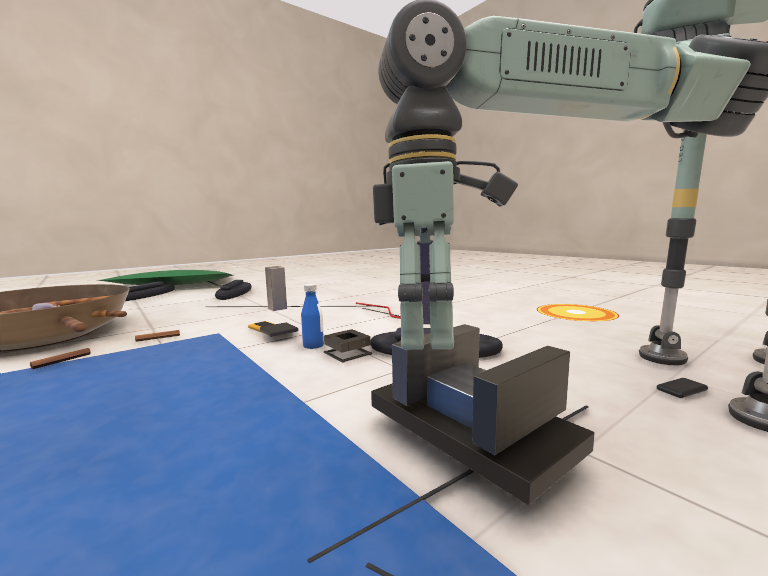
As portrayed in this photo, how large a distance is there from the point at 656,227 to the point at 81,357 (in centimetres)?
348.9

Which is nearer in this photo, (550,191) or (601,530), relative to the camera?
(601,530)

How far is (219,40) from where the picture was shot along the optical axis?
11.153 feet

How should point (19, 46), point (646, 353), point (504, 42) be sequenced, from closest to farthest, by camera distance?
point (504, 42) < point (646, 353) < point (19, 46)

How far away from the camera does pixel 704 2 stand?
0.637 m

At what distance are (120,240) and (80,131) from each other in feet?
2.811

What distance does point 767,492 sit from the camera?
47.9 centimetres

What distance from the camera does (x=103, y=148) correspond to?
2994 millimetres

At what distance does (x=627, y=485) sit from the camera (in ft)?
1.628

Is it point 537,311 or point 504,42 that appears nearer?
point 504,42

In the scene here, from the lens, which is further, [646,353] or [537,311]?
[537,311]

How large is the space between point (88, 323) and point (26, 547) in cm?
92.4

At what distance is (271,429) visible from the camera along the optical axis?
0.634 metres

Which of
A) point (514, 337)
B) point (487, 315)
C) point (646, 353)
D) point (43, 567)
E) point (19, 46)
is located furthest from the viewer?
point (19, 46)

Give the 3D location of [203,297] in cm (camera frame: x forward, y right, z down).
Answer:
(183.8, -88.4, 4.7)

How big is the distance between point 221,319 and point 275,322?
0.743 ft

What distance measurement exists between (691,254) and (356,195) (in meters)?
3.230

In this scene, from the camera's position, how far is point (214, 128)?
3.465 m

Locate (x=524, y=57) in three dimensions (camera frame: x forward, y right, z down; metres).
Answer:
(0.332, 0.124, -0.204)

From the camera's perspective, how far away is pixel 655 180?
2824 millimetres

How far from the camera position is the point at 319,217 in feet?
13.889

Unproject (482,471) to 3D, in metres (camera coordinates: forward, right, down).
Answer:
(0.467, 0.123, 0.228)

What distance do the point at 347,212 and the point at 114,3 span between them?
8.585 ft
